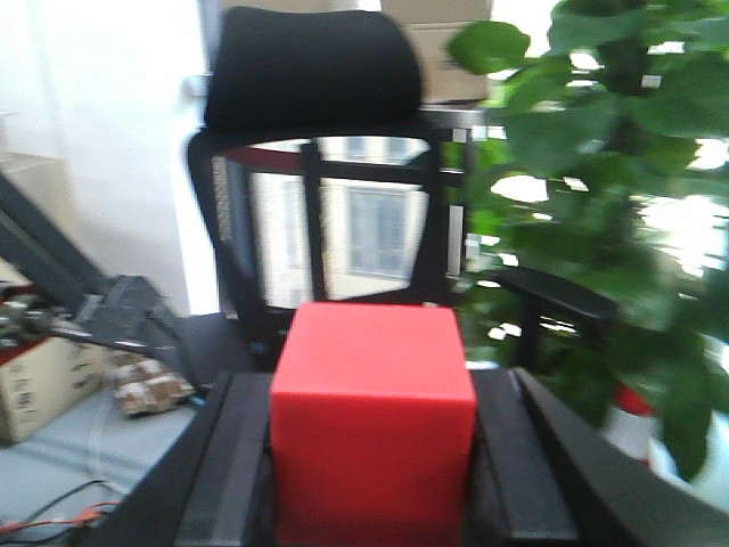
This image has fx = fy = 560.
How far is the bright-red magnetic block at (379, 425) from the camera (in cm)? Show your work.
Real size ~ 3.0 cm
Edges: (271, 425), (473, 425)
Size in the image = 473 - 271 = 202 px
Depth = focal length * real size / size in the image = 560 * 3.0 / 202 = 8.3 cm
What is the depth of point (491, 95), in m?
1.241
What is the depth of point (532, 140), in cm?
91.9
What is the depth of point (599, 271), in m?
0.977
